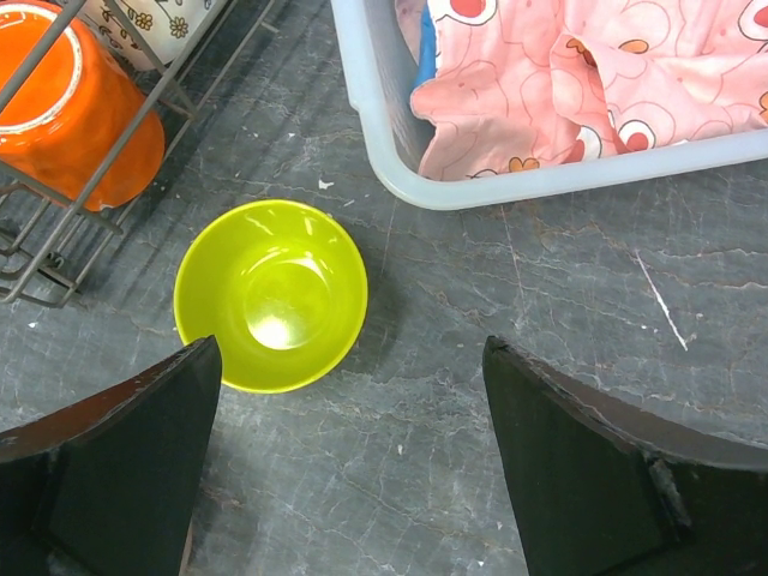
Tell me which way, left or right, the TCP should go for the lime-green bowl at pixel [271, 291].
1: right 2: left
2
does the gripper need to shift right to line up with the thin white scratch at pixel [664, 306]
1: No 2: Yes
2
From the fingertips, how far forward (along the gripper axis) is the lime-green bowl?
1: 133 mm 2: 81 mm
1
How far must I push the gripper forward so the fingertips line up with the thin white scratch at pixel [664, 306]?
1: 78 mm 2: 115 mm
2
